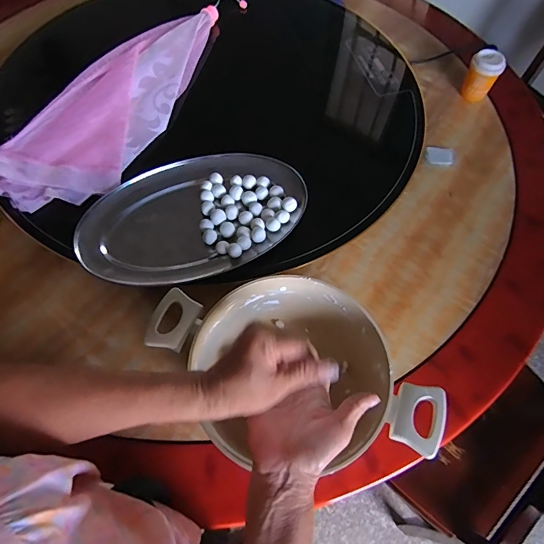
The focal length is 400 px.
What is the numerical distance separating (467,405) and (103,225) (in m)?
0.549

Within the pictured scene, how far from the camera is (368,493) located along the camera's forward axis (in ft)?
3.780

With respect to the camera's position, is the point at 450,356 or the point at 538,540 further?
the point at 538,540

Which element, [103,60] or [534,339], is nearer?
[534,339]

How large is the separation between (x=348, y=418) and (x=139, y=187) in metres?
0.444

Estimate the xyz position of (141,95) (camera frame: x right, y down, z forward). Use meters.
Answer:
(-0.220, -0.295, 0.675)

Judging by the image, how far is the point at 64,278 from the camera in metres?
0.586

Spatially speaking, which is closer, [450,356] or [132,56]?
[450,356]

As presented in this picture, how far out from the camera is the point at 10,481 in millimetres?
244

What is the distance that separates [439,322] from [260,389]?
1.152 feet

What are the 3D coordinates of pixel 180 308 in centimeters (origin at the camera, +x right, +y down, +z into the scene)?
(-10.9, 4.4, 47.5)

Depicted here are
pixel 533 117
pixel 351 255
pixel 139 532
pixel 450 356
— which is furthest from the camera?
pixel 533 117

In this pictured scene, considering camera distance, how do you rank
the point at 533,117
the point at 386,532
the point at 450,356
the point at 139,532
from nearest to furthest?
the point at 139,532, the point at 450,356, the point at 533,117, the point at 386,532

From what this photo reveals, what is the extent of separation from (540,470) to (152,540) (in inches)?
30.79

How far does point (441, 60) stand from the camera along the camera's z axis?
0.851 metres

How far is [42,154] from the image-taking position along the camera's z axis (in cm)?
59.2

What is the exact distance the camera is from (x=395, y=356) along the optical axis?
1.804ft

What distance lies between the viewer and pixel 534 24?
4.253 ft

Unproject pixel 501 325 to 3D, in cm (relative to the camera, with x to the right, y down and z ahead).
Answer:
(32.2, 7.6, 56.8)

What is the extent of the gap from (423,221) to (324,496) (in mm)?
434

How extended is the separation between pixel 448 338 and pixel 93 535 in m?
0.477

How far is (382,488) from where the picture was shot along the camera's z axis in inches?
45.02

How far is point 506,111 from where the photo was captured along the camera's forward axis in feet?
2.603
